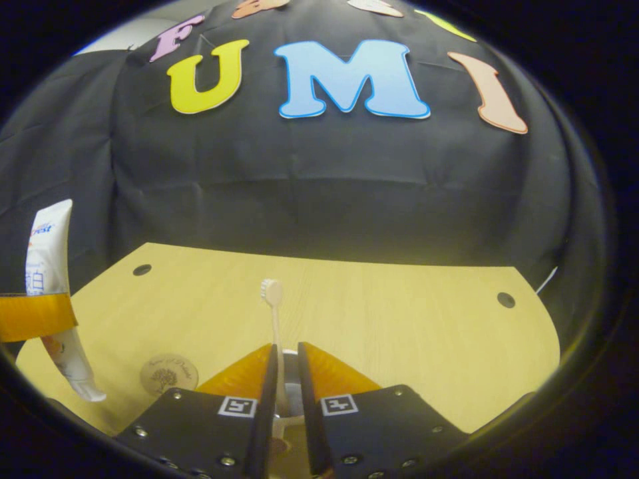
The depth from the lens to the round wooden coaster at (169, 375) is 6.7 in.
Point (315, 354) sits 4.9 in from the camera.
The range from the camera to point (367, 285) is 15.7 in.
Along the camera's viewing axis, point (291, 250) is 23.0 in out.
